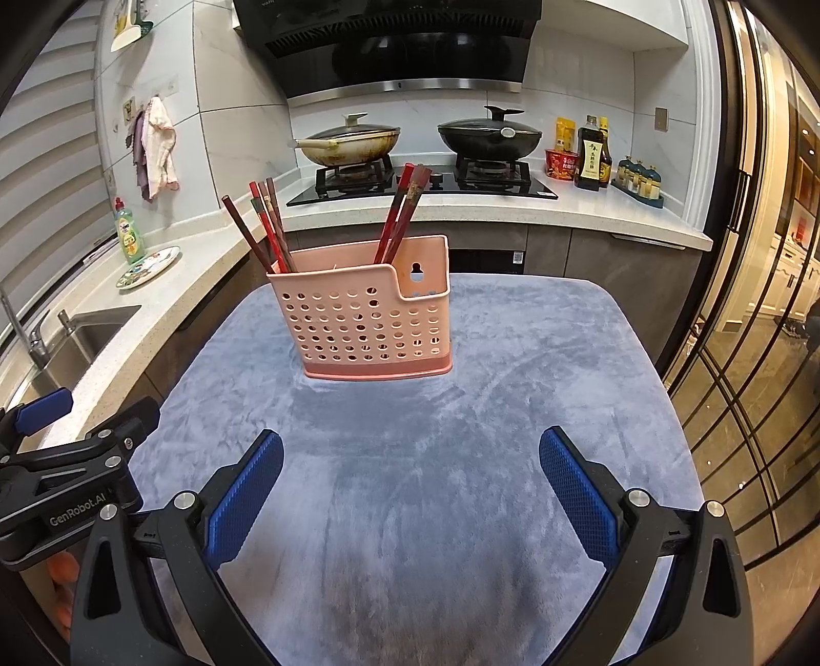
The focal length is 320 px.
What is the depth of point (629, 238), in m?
0.661
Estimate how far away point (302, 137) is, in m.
1.056
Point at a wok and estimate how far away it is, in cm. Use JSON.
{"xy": [496, 140], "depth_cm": 70.4}
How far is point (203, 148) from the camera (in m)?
0.583
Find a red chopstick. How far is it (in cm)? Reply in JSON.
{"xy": [408, 167], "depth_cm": 24.1}
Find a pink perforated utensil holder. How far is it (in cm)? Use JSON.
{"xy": [360, 320], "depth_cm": 32.0}
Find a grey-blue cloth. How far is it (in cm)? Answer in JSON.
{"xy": [411, 533], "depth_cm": 23.3}
